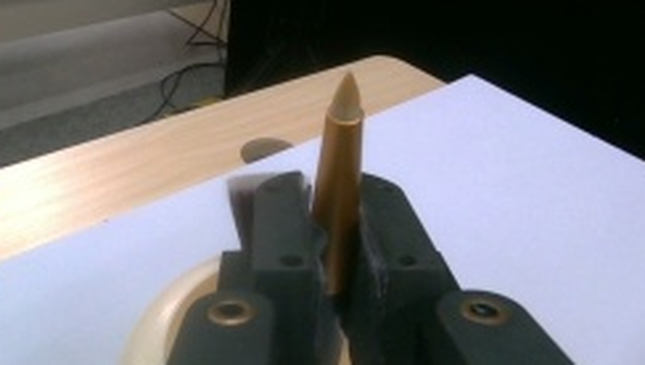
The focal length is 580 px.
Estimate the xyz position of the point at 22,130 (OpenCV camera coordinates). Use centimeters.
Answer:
(-81.4, -14.0, 148.4)

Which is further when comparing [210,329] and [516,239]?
[516,239]

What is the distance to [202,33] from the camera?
1.975 m

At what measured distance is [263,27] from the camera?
4.675 ft

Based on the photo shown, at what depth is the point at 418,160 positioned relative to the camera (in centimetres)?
42.9

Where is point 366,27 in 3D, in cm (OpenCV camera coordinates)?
(10.4, -38.2, 143.1)

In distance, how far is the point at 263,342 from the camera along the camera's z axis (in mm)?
64

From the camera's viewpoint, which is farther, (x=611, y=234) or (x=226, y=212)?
(x=611, y=234)

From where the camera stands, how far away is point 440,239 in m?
0.359

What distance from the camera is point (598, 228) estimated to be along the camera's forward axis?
0.406 m

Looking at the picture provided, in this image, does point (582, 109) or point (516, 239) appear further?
point (582, 109)

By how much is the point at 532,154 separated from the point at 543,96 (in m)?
0.794

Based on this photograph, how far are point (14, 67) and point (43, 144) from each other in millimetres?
274

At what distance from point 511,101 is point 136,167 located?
1.138 feet

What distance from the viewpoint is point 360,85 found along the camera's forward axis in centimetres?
55.9

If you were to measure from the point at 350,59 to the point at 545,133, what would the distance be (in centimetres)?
103.7

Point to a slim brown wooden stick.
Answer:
(339, 178)

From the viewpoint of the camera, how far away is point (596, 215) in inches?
16.42
